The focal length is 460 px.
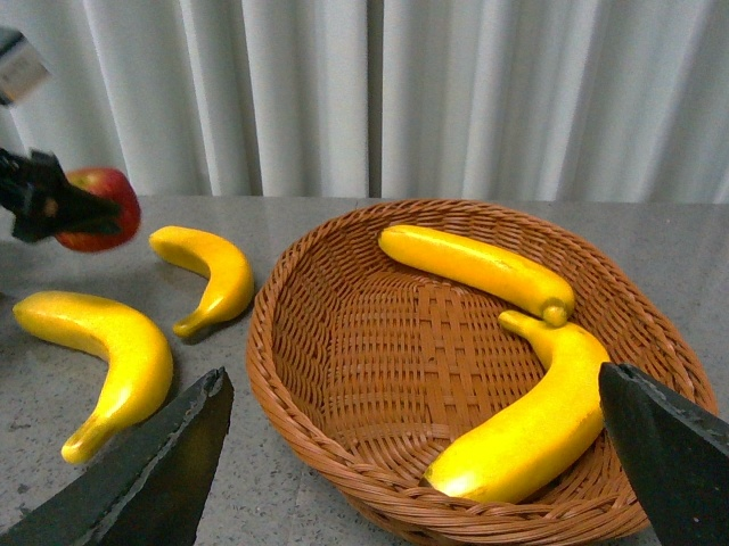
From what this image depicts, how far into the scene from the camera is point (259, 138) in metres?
0.623

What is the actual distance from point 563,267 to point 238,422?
10.86 inches

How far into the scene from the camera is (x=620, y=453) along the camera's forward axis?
0.305 feet

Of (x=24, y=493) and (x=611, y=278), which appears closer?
(x=24, y=493)

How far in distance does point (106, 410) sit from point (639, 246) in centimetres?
53.9

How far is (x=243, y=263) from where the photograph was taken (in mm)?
411

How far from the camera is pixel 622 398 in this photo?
9.0 centimetres

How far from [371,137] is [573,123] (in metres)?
0.266

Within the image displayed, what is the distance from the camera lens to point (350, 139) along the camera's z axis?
0.618 metres

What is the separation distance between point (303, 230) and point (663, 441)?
0.487 m

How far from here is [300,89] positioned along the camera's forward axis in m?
0.607

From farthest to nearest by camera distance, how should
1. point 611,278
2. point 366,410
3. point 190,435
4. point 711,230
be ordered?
1. point 711,230
2. point 611,278
3. point 366,410
4. point 190,435

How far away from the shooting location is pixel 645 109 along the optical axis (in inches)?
23.34

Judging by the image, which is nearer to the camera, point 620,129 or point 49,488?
point 49,488

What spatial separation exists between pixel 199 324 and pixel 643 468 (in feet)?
1.067

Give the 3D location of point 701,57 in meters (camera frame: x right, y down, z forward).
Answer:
(0.418, -0.276, 0.560)

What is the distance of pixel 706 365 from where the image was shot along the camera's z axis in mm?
336

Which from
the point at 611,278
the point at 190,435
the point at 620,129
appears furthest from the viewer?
the point at 620,129

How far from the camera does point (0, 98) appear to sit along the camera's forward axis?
285 millimetres

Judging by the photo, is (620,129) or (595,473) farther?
(620,129)

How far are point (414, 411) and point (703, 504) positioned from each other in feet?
0.713

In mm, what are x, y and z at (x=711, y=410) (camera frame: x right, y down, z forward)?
(164, 62, 212)

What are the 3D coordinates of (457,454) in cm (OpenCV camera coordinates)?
(4.5, 8.6, 22.0)
